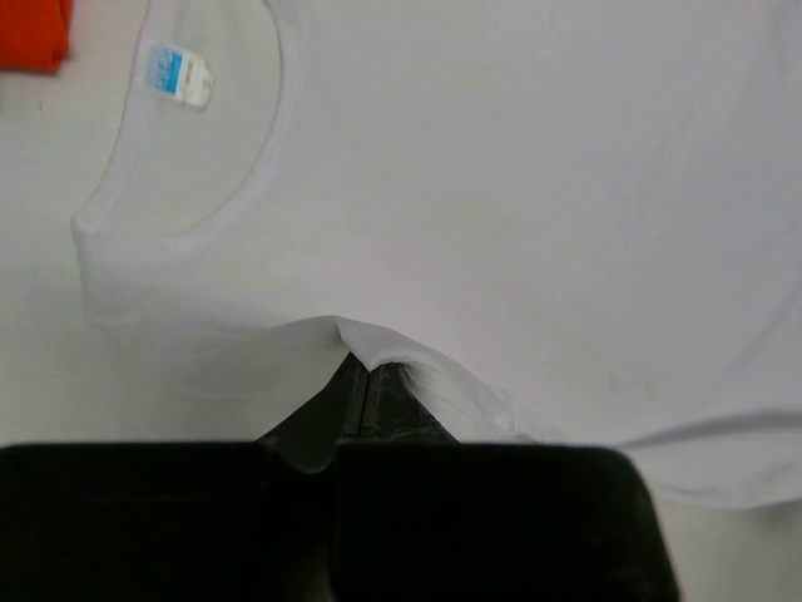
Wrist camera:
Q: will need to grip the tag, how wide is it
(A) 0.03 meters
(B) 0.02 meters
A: (A)
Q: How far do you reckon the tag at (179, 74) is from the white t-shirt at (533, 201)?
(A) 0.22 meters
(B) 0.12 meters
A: (A)
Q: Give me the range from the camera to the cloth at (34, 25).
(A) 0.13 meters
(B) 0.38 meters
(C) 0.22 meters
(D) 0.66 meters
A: (C)
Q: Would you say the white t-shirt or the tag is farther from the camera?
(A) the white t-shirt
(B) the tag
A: (A)
